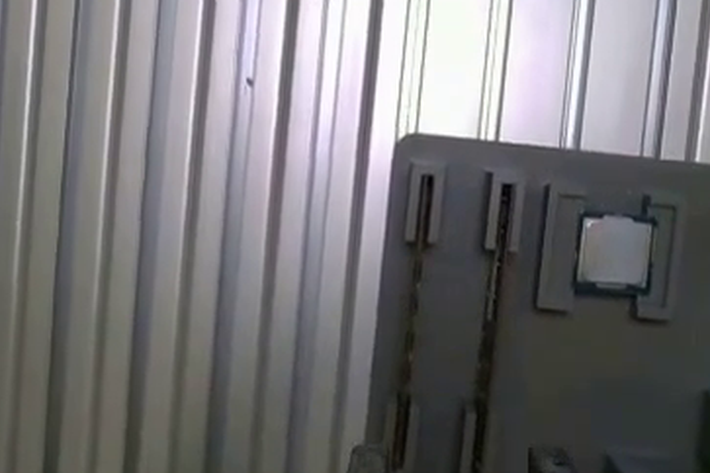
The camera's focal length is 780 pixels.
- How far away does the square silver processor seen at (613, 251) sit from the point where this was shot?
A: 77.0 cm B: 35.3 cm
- B
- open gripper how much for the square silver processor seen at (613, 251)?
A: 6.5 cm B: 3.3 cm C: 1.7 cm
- B
